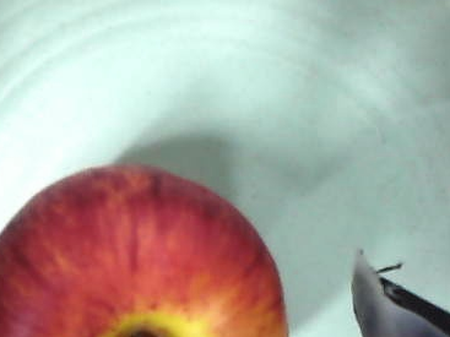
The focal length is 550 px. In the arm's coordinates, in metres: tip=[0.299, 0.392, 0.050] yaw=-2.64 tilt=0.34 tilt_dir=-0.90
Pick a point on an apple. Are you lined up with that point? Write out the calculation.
Apple: pixel (126, 310)
Where the gripper would land: (169, 281)
Error right in the picture: about -0.005 m
Error up in the picture: about 0.003 m
Picture right, in the arm's axes = (cos(yaw), sin(yaw)) = (cos(-2.64), sin(-2.64)) = (-0.877, -0.481)
Picture up, in the arm's axes = (-sin(yaw), cos(yaw)) = (0.481, -0.877)
Move = error right * picture right + error up * picture up = -0.005 * (-0.877, -0.481) + 0.003 * (0.481, -0.877) = (0.006, 0.000) m
Target = tip + move = (0.299, 0.392) + (0.006, 0.000) = (0.305, 0.392) m
Length of the move = sqrt(0.006^2 + 0.000^2) = 0.006 m
Lined up (within 0.02 m)? 0.006 < 0.02, so yes
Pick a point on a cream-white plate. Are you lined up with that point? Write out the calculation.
Cream-white plate: pixel (256, 50)
Where the gripper would land: (169, 281)
Error right in the picture: about 0.024 m
Error up in the picture: about 0.062 m
Picture right, in the arm's axes = (cos(yaw), sin(yaw)) = (cos(-2.64), sin(-2.64)) = (-0.877, -0.481)
Picture up, in the arm's axes = (-sin(yaw), cos(yaw)) = (0.481, -0.877)
Move = error right * picture right + error up * picture up = 0.024 * (-0.877, -0.481) + 0.062 * (0.481, -0.877) = (0.009, -0.066) m
Target = tip + move = (0.299, 0.392) + (0.009, -0.066) = (0.308, 0.326) m
Length of the move = sqrt(0.009^2 + (-0.066)^2) = 0.067 m
Lined up (within 0.02 m)? 0.067 >= 0.02, so no
